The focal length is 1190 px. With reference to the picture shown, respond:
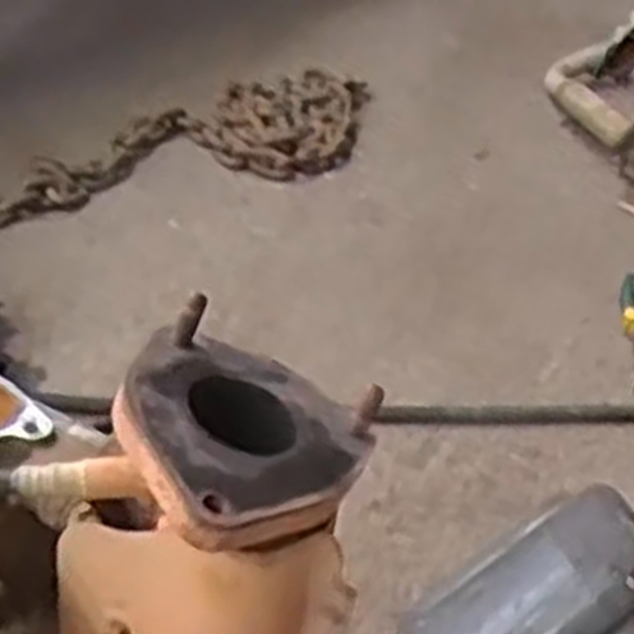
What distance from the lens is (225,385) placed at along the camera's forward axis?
524mm

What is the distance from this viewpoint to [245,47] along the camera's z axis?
1.945 metres

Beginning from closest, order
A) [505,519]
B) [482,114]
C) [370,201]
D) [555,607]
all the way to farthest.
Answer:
[555,607] < [505,519] < [370,201] < [482,114]

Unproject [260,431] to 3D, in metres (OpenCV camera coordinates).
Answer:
(-0.024, 0.049, 0.507)

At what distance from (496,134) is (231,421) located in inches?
52.14

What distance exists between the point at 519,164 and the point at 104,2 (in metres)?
0.809

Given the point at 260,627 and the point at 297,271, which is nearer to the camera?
the point at 260,627

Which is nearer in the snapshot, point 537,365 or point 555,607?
point 555,607

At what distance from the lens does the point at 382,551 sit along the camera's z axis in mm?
995

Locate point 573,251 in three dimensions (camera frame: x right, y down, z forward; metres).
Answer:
(0.314, -0.080, 1.437)

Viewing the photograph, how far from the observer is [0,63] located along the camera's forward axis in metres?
1.927

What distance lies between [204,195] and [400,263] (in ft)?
0.894

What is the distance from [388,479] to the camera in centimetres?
107.0

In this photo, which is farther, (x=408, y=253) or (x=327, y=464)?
(x=408, y=253)

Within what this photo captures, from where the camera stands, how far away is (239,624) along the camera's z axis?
513mm

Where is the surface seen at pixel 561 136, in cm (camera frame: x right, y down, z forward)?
(36.2, -26.8, 174.5)

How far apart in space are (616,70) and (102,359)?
3.297 feet

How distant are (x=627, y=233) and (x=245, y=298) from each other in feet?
1.634

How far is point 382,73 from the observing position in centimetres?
184.8

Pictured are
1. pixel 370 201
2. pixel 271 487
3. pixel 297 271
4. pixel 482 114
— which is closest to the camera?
pixel 271 487

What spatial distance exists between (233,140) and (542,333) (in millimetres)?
525

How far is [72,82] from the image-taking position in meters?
1.921

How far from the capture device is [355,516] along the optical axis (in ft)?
3.395
